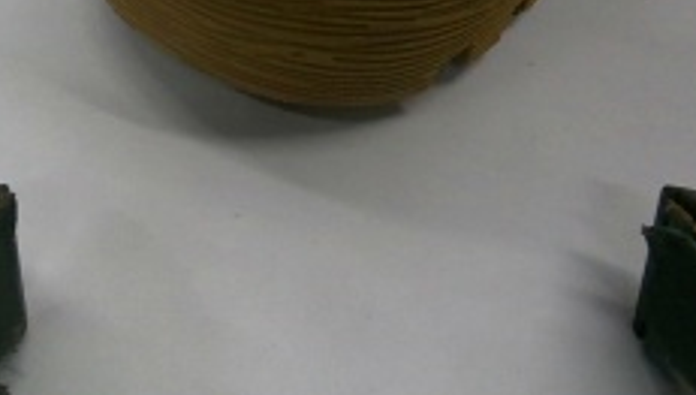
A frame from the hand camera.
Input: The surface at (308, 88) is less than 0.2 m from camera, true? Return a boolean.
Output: True
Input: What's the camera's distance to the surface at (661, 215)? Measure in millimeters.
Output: Approximately 88 mm.
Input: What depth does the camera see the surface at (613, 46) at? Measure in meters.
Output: Approximately 0.132 m.
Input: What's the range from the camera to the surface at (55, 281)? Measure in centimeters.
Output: Approximately 9.8 cm.
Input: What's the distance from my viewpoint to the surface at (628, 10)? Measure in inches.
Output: Approximately 5.4 in.
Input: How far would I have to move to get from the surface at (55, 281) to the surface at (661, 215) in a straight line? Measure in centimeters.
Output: Approximately 8.6 cm.
